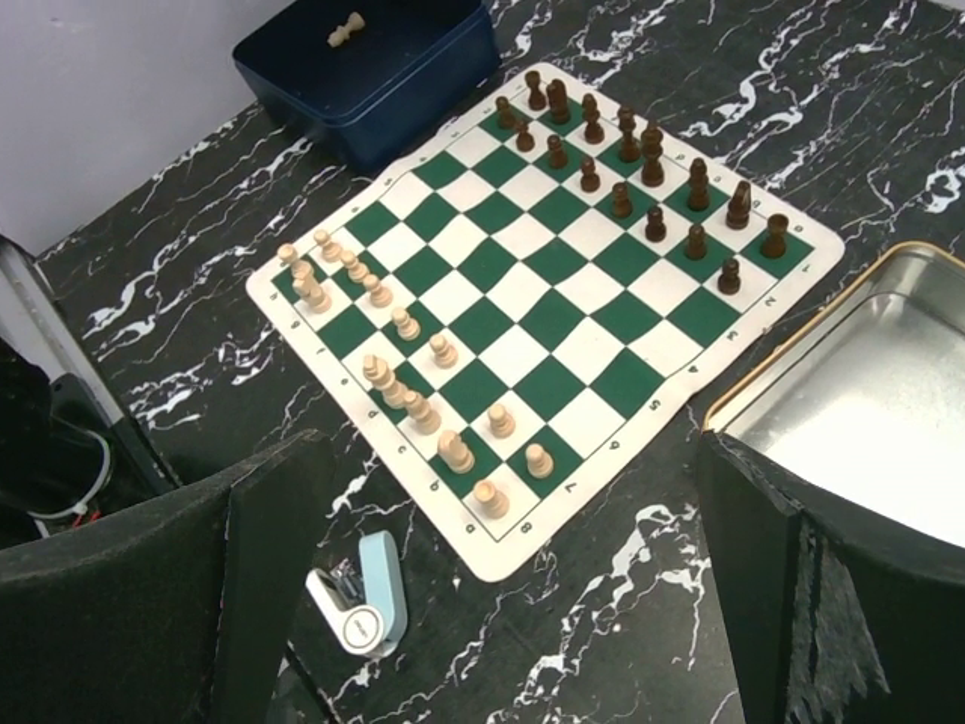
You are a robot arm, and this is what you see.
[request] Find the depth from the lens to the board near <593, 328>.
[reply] roughly 17.9 inches
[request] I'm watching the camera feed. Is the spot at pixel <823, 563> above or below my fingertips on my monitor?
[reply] below
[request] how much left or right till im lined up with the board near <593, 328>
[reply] 1.8 inches to the right
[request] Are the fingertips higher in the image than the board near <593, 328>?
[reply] no
